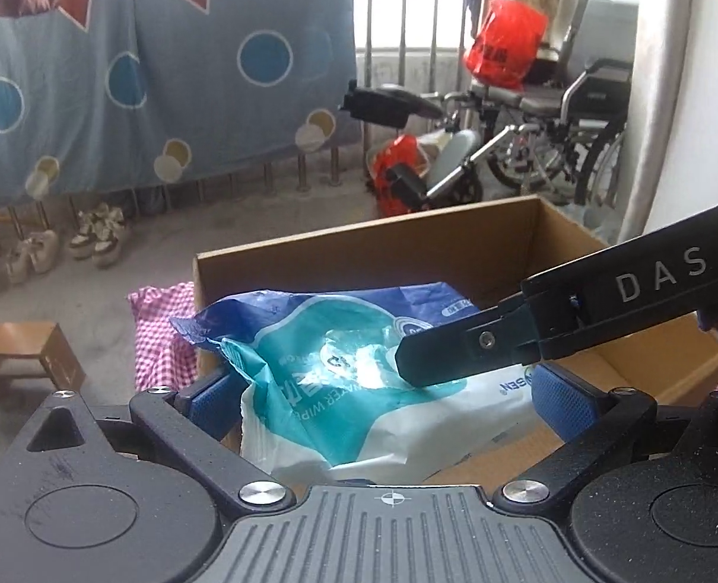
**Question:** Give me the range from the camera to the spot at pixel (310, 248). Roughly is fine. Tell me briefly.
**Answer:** The depth is 38 cm.

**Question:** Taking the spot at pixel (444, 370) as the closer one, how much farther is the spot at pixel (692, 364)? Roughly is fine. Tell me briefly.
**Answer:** Looks like 16 cm.

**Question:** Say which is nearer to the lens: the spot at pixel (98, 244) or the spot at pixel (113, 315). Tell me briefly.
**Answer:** The spot at pixel (113, 315).

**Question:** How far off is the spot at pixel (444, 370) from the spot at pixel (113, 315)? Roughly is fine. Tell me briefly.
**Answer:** Close to 128 cm.

